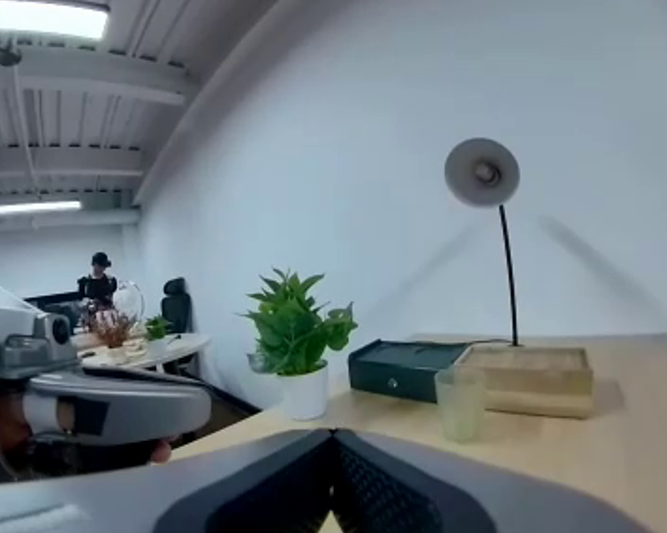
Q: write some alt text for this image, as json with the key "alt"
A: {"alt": "gripper view of a wooden desk with a green plant, boxes, a cup and a lamp against a white wall"}
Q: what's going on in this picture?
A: a robot gripper is held over a light wooden desk with a leafy plant in a white pot, a dark box, a cup, a wooden box and a lamp, with a person standing by another table in the background.
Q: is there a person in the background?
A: yes, there is
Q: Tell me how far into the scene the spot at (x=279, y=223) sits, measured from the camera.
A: Depth: 150 cm.
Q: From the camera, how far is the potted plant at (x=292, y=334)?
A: 47 cm from the camera.
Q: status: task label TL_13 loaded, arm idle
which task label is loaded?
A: TL_13
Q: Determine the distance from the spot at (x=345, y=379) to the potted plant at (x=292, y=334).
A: Best guess: 25 cm.
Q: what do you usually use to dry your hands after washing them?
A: a towel
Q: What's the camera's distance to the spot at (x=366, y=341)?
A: It's roughly 116 cm from the lens.
